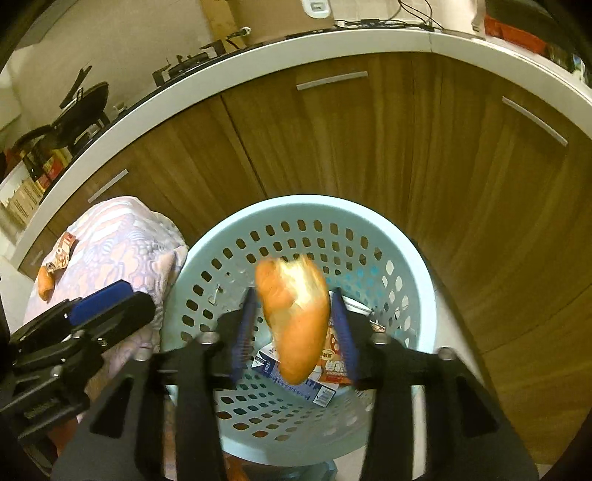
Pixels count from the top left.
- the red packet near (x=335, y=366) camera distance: 0.28 m
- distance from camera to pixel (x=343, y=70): 0.33 m
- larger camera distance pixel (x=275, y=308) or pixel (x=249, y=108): pixel (x=249, y=108)
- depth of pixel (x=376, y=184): 0.57 m
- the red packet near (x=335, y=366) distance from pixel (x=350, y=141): 0.43 m
